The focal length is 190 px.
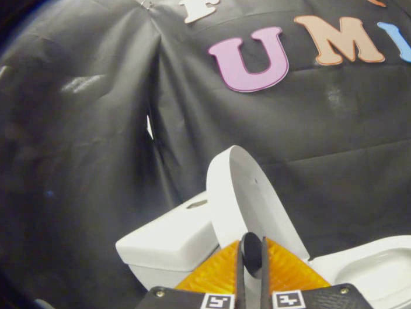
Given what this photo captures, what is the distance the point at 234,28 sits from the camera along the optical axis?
712 mm

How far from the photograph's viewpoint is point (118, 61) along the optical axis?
660mm

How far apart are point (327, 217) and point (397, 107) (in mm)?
637

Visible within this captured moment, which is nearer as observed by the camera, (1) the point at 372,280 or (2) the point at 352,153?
(1) the point at 372,280

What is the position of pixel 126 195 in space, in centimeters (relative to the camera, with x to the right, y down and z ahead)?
(-25.2, 13.6, 55.4)

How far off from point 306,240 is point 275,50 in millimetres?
932

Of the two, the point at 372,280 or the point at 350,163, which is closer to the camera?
the point at 372,280

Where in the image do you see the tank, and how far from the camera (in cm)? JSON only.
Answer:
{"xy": [169, 241], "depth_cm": 19.5}

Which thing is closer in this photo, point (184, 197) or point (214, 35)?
point (184, 197)

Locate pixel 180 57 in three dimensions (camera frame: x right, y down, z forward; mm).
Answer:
(-148, -519, 798)

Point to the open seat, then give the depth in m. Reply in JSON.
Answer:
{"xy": [388, 270], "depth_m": 0.235}

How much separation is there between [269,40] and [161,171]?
2.449 feet

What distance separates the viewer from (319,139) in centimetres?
62.1

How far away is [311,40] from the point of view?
59.4 cm

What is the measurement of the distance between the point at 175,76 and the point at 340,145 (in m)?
0.760

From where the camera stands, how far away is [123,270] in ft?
1.611

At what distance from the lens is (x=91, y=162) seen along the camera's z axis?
523mm

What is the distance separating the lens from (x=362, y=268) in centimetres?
29.5

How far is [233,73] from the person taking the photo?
72.6 cm
